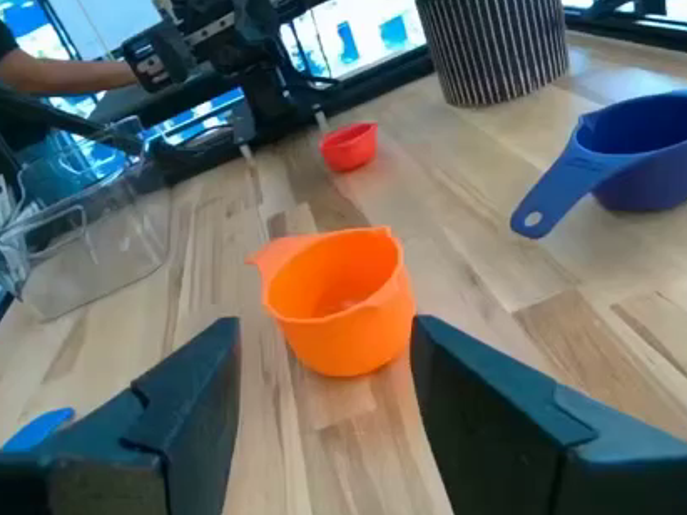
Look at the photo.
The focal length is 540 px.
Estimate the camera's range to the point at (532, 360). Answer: The camera sees the point at (532, 360) at a depth of 11.4 in.
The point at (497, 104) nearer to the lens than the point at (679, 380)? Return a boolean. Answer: false
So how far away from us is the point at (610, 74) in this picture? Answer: Relative to the camera, the point at (610, 74) sits at a depth of 21.0 in.
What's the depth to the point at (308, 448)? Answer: The camera's distance to the point at (308, 448) comes out to 11.3 in.
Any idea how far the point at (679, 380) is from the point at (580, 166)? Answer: A straight line from the point at (679, 380) to the point at (580, 166) would be 5.4 in long.
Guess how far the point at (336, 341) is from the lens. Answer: The point at (336, 341) lies at roughly 11.6 in from the camera.
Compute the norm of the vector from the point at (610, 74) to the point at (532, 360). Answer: A straight line from the point at (610, 74) to the point at (532, 360) would be 14.3 in long.
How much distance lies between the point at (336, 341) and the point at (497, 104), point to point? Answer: The actual distance between the point at (336, 341) and the point at (497, 104) is close to 14.8 in.
